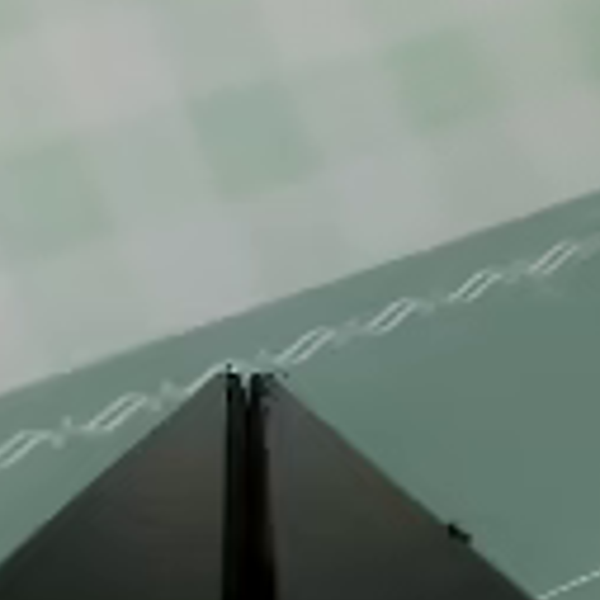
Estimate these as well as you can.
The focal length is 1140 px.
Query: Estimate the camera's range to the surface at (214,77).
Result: 0.395 m
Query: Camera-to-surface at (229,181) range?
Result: 0.394 m
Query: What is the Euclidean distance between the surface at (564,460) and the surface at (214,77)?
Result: 0.187 m
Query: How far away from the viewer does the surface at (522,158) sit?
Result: 0.429 m
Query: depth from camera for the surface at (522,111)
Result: 0.430 m
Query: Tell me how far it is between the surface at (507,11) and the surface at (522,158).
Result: 0.058 m
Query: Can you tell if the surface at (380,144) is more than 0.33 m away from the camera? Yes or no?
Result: Yes
